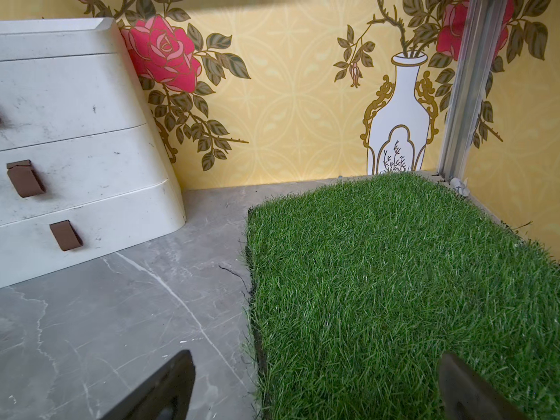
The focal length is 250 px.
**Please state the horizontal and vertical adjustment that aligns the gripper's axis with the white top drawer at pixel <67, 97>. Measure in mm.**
Left by 288 mm and up by 80 mm.

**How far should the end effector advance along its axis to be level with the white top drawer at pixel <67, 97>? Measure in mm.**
About 254 mm.

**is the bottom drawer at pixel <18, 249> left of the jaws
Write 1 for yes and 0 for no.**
1

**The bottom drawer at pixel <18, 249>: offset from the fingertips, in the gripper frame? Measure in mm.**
Left by 383 mm, down by 85 mm and forward by 207 mm.

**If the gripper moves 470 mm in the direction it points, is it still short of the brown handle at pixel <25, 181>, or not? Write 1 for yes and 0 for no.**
0

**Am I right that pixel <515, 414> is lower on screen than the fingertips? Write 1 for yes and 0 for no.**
1.

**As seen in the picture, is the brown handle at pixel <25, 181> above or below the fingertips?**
Above.

